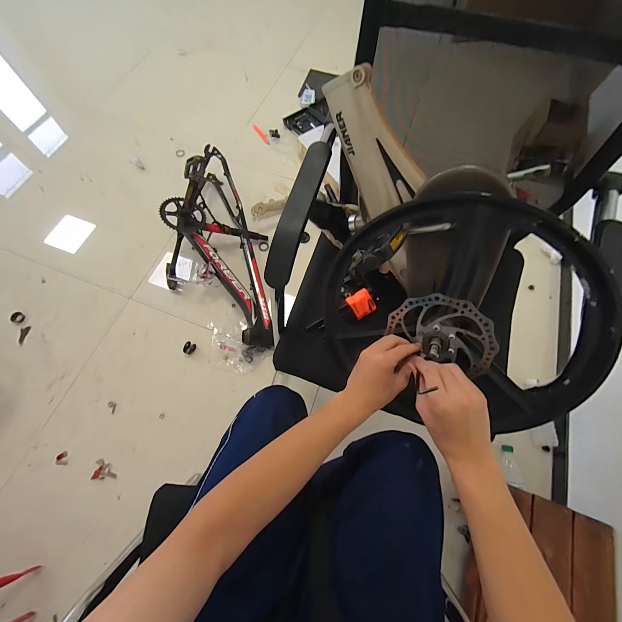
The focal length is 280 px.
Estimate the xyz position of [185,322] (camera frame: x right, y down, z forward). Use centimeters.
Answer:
(-47.6, 4.2, 106.5)

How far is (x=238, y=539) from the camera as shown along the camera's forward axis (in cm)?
30.2

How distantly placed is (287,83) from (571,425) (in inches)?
79.40

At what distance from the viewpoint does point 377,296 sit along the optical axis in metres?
0.62

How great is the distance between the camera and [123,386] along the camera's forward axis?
989mm

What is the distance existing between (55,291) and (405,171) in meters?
1.35

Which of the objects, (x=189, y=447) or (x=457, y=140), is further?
(x=457, y=140)

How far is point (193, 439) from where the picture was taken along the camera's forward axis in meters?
0.95

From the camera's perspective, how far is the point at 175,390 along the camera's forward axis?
986mm

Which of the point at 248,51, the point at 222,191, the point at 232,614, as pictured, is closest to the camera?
the point at 232,614

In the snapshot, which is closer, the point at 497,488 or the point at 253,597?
the point at 497,488

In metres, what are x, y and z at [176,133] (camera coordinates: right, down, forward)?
(-0.704, -0.926, 1.441)

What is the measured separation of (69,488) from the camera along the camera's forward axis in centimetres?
87.6

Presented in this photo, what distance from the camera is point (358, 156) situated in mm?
475

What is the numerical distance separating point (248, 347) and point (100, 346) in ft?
1.85

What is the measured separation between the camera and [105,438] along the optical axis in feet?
3.06

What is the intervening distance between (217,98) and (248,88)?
0.614 feet

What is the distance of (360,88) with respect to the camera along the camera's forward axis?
413 millimetres

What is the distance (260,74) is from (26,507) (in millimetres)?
2173

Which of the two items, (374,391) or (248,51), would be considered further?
(248,51)

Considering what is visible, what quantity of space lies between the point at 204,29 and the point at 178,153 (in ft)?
3.25

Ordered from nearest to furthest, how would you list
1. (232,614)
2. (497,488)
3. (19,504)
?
(497,488)
(232,614)
(19,504)

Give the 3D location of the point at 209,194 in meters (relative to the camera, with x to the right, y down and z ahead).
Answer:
(-0.485, -0.555, 1.319)
